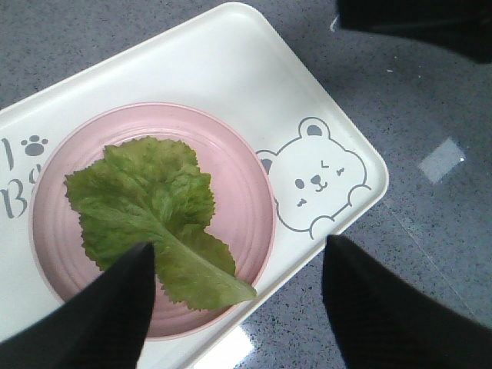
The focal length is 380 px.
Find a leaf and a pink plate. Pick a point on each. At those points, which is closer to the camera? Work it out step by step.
Leaf: pixel (144, 194), depth: about 32.1 cm
Pink plate: pixel (243, 222), depth: about 35.3 cm
Depths: 32.1 < 35.3
Closer: leaf
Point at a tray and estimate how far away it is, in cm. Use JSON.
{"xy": [224, 64], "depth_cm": 40.5}
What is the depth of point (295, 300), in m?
0.348
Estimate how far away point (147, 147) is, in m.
0.341
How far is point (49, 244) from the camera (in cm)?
30.6
